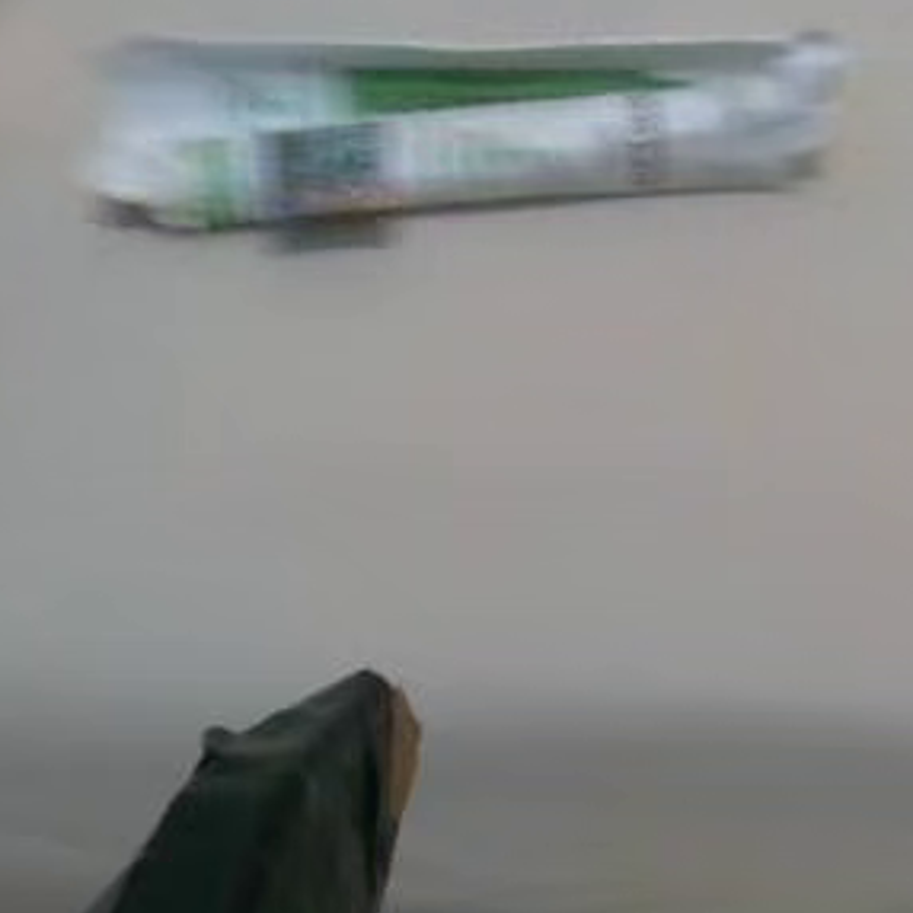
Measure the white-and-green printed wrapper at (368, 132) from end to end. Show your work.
Actual size ≈ 14.4 cm
Opposite edges: (100, 134), (828, 130)
Size in pixels = √((828 - 100)² + (134 - 130)²) = 728 px
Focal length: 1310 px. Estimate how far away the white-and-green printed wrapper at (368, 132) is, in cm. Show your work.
Depth = focal length × actual size / size in pixels = 1310 × 14.4 / 728 = 25.9 cm
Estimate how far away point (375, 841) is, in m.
0.101
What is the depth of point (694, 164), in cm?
25.8
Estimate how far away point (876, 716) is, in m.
0.198
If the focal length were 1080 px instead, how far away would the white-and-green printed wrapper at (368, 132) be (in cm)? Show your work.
Depth = focal length × actual size / size in pixels = 1080 × 14.4 / 728 = 21.4 cm
